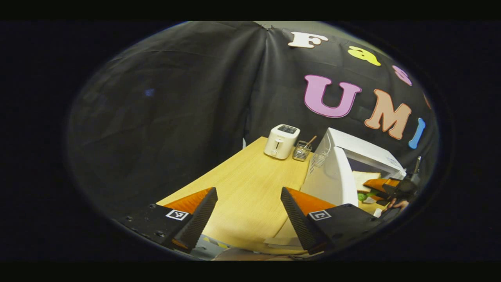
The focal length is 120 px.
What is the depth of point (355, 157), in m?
0.272
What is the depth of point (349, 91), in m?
0.460
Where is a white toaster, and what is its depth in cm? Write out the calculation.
Position in the image: (284, 133)
Endpoints: (268, 136), (294, 145)
Apparent span = √((294 - 268)² + (145 - 136)²) = 28 px
Physical span ≈ 13.2 cm
Distance = focal length × physical span / apparent span = 120 × 13.2 / 28 = 56.6 cm
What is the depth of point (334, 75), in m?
0.474
